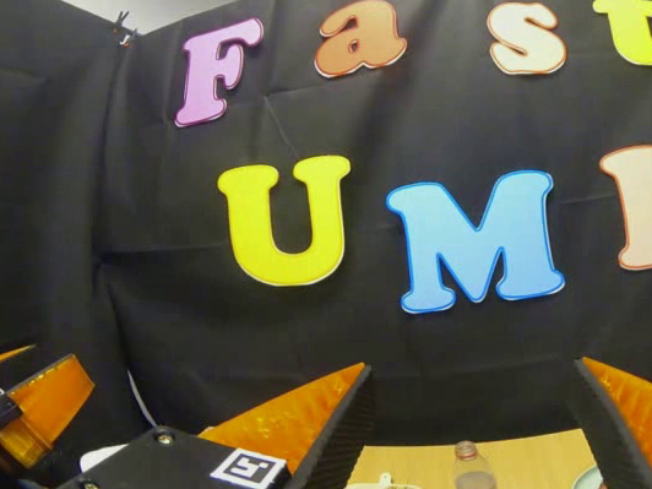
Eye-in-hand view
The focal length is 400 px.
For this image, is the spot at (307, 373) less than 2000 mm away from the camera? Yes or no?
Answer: Yes.
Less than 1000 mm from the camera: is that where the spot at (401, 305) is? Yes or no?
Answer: Yes.
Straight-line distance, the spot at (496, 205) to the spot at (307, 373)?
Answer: 608 mm.
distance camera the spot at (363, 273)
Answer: 834 mm.
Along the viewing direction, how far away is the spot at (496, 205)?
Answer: 740 mm.
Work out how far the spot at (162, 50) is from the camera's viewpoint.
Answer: 997 mm.
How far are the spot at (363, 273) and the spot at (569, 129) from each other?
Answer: 570 mm.
